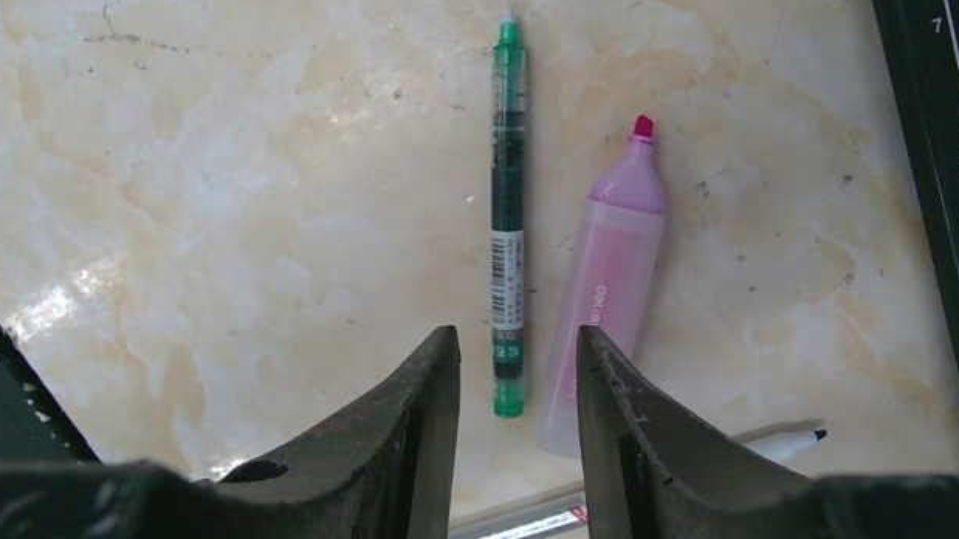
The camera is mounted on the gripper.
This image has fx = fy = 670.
Taken left-right from the claw, the pink highlighter at (x=620, y=231) is located 1 inch to the right.
From the fingertips, the distance to the green pen at (x=510, y=53) comes to 3 inches.
